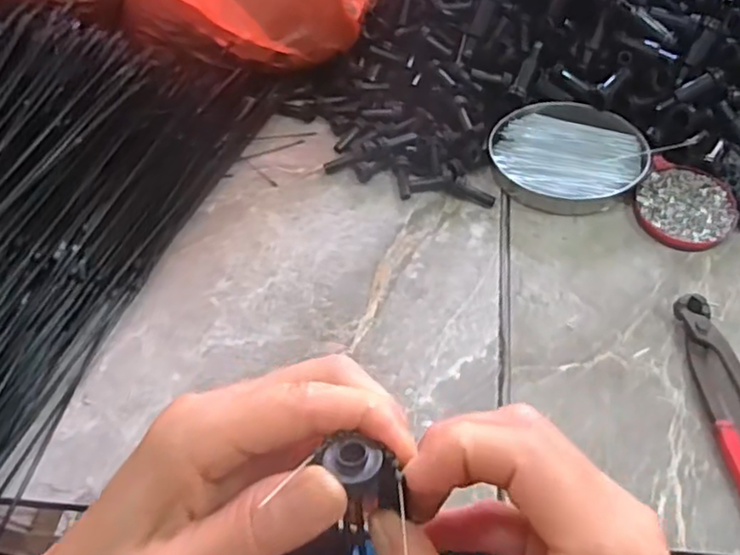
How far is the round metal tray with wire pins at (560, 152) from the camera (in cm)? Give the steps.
Edge pixels: (488, 159), (651, 159)
Actual size ~ 14.6 cm
Size in pixels = 651 - 488 = 163 px
Focal length ~ 630 px
Distance = focal length * actual size / size in pixels = 630 * 14.6 / 163 = 56.4 cm
